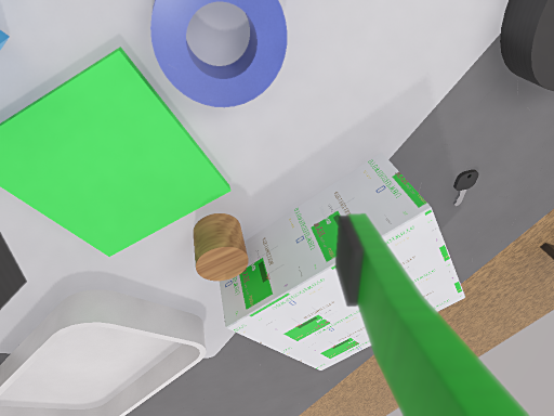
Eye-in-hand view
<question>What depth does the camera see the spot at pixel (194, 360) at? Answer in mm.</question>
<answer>317 millimeters</answer>
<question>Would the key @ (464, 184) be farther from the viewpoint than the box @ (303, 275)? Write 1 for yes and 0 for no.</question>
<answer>1</answer>
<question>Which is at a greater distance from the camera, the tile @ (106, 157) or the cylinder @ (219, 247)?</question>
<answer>the cylinder</answer>
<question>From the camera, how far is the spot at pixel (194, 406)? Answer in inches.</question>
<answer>18.7 inches</answer>
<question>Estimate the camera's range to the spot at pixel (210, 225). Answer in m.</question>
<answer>0.226 meters</answer>
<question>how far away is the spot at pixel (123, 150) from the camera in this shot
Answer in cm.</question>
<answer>17.9 centimeters</answer>
